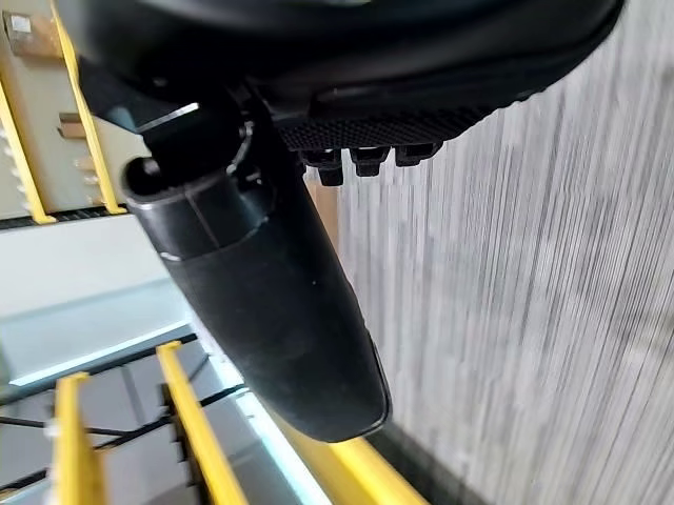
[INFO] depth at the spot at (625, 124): 47.5 centimetres.
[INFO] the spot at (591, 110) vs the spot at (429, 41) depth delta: 45.8 centimetres.
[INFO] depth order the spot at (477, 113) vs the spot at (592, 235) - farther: The spot at (592, 235).
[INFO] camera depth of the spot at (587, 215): 54.1 centimetres.
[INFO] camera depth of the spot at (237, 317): 7.0 centimetres.
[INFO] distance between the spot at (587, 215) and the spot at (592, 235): 3.5 centimetres.
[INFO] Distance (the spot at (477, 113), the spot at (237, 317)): 6.5 centimetres.
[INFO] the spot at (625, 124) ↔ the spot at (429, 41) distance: 62.3 centimetres.
